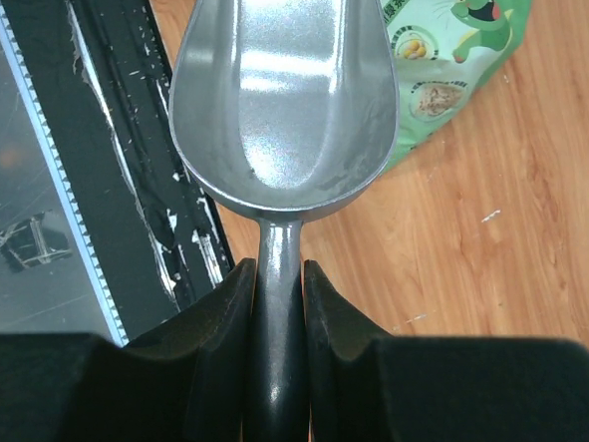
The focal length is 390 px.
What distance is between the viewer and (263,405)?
0.107m

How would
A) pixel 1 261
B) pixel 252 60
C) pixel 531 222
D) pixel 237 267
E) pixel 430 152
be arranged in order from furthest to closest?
pixel 531 222
pixel 430 152
pixel 1 261
pixel 252 60
pixel 237 267

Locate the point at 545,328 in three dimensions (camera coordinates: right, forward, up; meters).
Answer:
(0.311, 0.473, -0.133)

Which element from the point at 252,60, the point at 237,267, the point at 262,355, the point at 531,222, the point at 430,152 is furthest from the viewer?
the point at 531,222

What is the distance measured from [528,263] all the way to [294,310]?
17.45 inches

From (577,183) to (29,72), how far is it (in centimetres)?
60.2

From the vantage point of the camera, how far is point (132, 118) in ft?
1.216

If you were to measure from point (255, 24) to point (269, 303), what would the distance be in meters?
0.115

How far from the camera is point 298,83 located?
0.525 ft

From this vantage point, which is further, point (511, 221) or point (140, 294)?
point (511, 221)

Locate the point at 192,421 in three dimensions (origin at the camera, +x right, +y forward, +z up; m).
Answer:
(-0.016, 0.061, -0.032)

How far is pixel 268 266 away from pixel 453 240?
1.215 feet

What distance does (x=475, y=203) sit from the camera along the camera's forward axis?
442 millimetres

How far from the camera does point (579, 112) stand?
1.493 feet

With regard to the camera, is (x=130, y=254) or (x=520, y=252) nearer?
(x=130, y=254)

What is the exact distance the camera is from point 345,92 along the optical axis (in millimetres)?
156

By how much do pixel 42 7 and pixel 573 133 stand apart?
578mm

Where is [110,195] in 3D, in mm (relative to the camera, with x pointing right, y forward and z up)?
(-177, 371, 25)

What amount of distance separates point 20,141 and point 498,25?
1.400 feet

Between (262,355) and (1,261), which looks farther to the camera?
(1,261)

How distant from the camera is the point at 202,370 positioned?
0.206 feet

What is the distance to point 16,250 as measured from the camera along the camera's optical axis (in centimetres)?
36.2

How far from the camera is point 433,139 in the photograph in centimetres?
42.6
